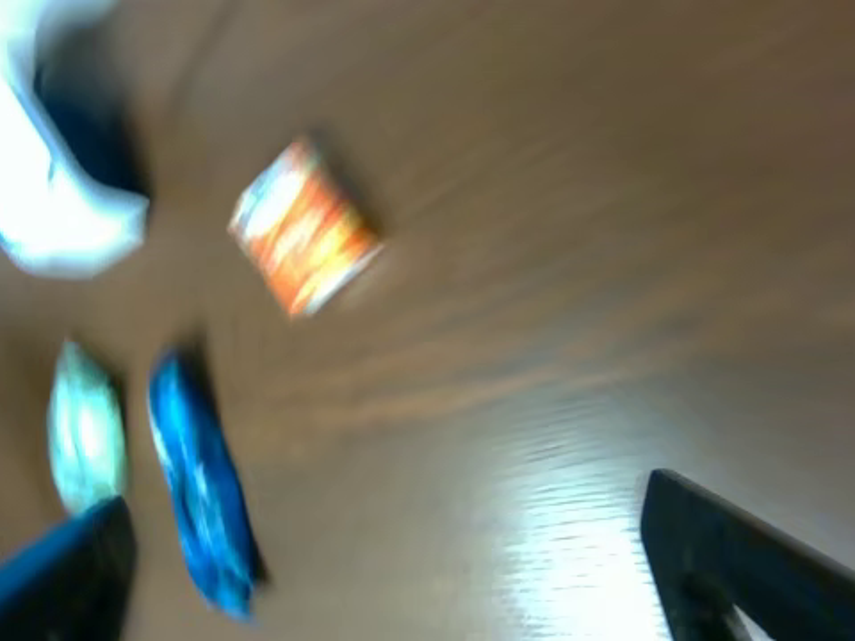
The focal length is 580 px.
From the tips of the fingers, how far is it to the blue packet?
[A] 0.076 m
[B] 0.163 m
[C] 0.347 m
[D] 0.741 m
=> [C] 0.347 m
